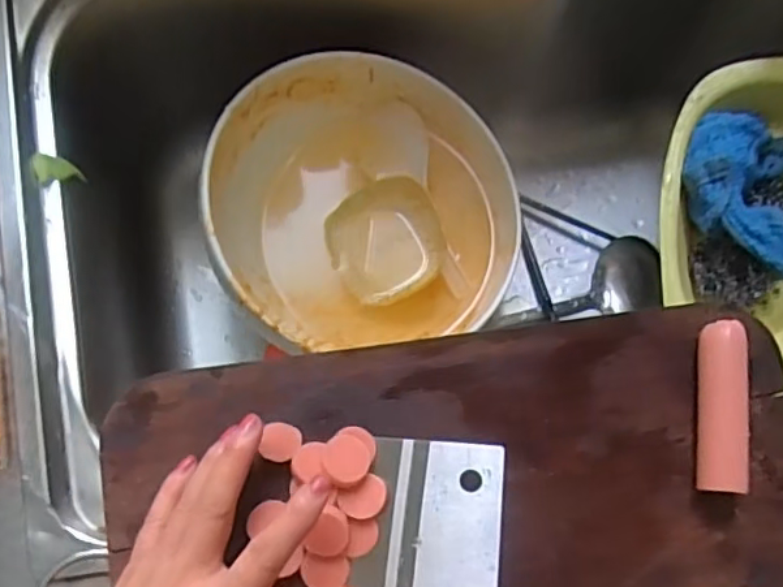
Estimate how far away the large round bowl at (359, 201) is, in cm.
56.7
